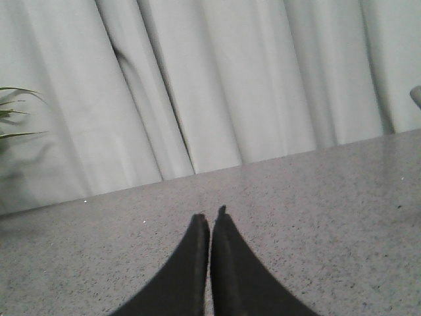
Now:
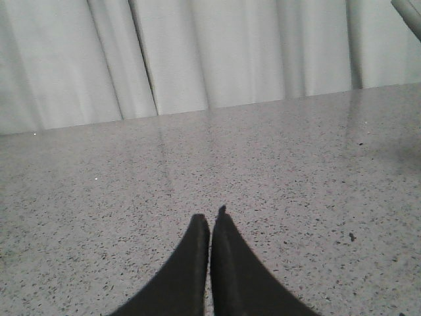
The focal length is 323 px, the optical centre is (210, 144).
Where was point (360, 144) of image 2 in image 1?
[399, 207]
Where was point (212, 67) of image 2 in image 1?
[242, 124]
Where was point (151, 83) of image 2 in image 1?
[187, 145]
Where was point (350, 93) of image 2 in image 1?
[383, 139]
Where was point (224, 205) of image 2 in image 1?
hidden
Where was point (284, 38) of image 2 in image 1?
[309, 91]
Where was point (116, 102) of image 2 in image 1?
[155, 165]
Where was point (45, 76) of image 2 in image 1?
[91, 148]
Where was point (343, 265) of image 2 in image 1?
out of view
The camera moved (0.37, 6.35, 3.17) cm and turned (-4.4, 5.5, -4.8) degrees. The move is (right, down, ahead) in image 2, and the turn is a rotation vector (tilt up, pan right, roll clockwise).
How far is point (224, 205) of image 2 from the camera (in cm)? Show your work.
In image 1: hidden, so can't triangulate
Depth by eye: about 30.6 cm
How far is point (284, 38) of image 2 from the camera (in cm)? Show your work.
In image 1: (309, 91)
Lens distortion: small
Corrected for the turn = (309, 91) rotated by (4.4, -5.5, 4.8) degrees = (282, 74)
Shift in y = 74 - 38 = 36 px
Pixels from centre = 74 - 144 = -70 px
Depth = (focal length * move down - pixels from centre * move ahead) / shift = (323 * 6.35 - (-70) * 3.17) / 36 = (2051.05 - (-221.9)) / 36 = 2272.95 / 36 = 63.1 cm
